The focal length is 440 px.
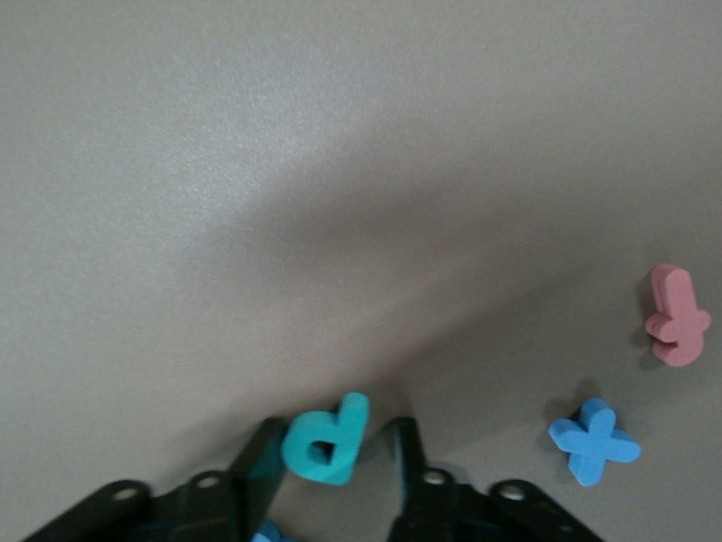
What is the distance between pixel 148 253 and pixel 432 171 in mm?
96

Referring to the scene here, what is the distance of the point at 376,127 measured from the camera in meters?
0.136

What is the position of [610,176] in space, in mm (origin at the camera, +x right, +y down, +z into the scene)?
(80, -32, 141)

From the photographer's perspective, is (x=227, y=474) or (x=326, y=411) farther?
(x=326, y=411)

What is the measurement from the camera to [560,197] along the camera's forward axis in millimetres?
142

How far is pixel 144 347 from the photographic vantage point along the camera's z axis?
0.147 meters

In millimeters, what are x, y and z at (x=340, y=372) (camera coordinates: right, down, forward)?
(-8, 33, 151)

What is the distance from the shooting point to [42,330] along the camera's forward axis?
14.6 centimetres

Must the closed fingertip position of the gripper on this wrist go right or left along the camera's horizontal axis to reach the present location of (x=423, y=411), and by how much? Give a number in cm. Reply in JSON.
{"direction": "right", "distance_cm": 3.1}

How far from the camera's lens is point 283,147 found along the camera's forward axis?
13.7cm

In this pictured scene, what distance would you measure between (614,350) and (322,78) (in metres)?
0.134

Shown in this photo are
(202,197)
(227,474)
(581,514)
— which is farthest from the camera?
(581,514)

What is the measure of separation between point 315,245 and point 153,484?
4.16 inches

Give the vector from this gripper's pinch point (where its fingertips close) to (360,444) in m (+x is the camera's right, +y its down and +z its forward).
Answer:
(0.009, -0.002, -0.008)

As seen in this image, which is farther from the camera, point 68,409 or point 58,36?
point 68,409

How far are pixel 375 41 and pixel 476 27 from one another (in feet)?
0.102

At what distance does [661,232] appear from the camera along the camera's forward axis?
145 millimetres

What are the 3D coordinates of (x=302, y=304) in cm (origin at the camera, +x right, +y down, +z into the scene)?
(-2.1, 0.9, 14.6)

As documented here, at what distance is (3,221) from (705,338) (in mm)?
239

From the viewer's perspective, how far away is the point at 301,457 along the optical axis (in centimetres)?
15.0

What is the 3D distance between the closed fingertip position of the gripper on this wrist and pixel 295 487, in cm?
2.2

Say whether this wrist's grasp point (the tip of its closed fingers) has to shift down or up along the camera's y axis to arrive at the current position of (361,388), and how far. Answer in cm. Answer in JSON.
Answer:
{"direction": "up", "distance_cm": 2.3}

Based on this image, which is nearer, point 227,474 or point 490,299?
point 227,474

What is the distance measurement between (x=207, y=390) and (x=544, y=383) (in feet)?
0.387

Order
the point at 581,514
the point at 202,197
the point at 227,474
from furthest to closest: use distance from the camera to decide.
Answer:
1. the point at 581,514
2. the point at 202,197
3. the point at 227,474

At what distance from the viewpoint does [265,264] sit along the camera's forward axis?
0.143m

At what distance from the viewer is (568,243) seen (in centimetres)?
14.5
